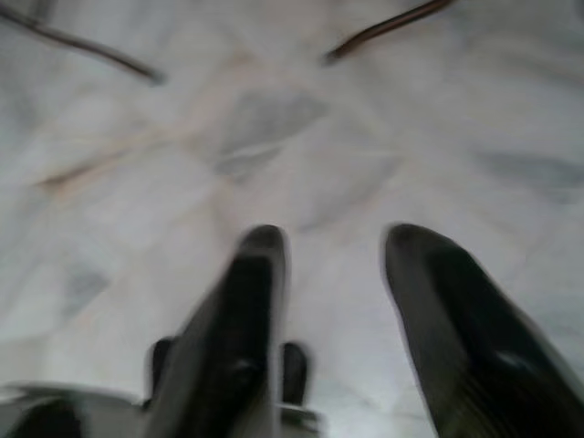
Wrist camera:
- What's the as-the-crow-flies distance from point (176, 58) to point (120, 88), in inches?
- 5.7 in
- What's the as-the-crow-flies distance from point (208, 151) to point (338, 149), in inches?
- 11.0 in
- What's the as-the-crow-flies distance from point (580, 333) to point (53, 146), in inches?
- 44.3 in
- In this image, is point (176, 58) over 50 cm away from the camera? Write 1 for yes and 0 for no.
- 1
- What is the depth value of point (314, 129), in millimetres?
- 781 mm
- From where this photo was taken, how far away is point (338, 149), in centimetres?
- 77.1 cm
